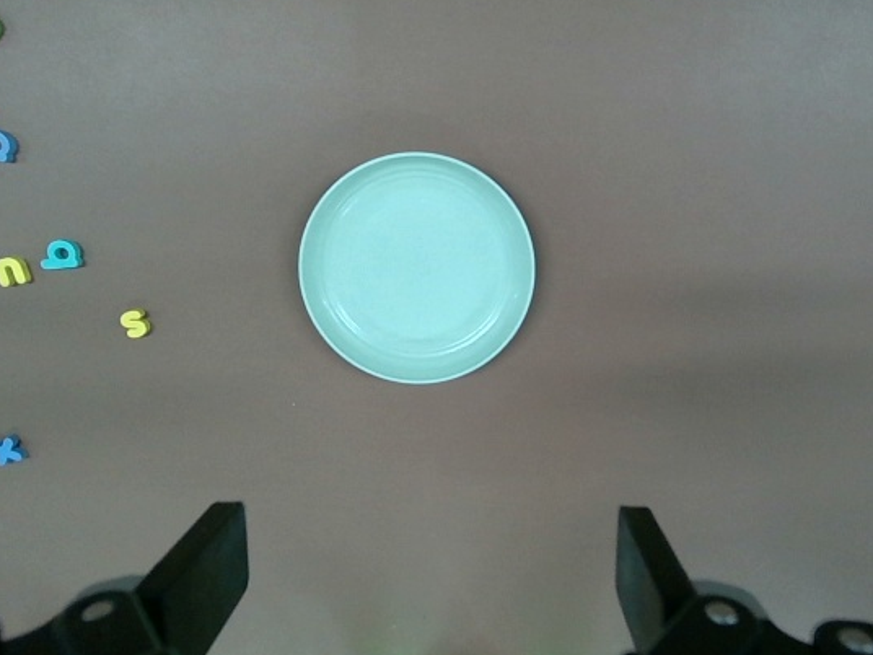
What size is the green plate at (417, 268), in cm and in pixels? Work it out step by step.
Actual size: about 20.0 cm
Edges: (298, 268), (536, 268)
Size in pixels = 536 - 298 = 238 px
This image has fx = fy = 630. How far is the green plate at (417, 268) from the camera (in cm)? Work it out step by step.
Distance = focal length * actual size / size in pixels = 630 * 20.0 / 238 = 52.9 cm
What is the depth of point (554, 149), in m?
0.535
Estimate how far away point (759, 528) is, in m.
0.624
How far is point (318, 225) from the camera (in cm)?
52.6
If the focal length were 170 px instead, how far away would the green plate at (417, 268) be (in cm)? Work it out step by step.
Distance = focal length * actual size / size in pixels = 170 * 20.0 / 238 = 14.3 cm
